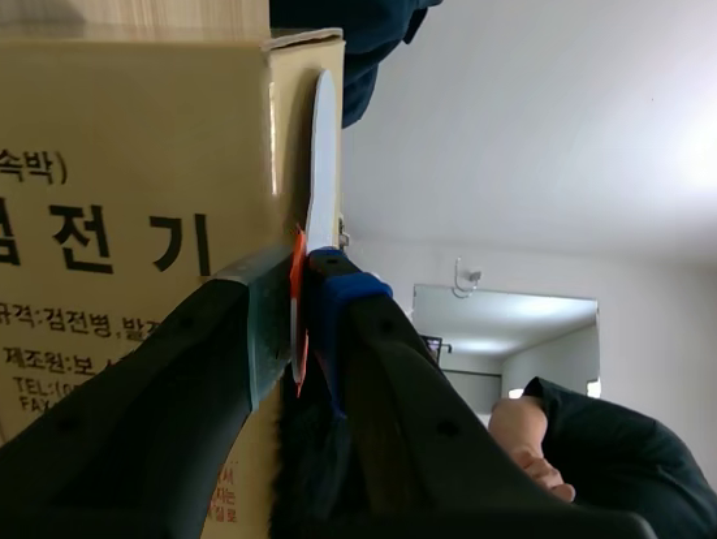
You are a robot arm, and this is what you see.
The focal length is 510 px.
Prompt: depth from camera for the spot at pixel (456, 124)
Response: Its depth is about 1525 mm.

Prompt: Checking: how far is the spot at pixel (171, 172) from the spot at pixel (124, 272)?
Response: approx 34 mm

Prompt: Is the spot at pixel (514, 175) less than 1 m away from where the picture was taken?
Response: nope

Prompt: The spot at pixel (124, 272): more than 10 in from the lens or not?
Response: nope

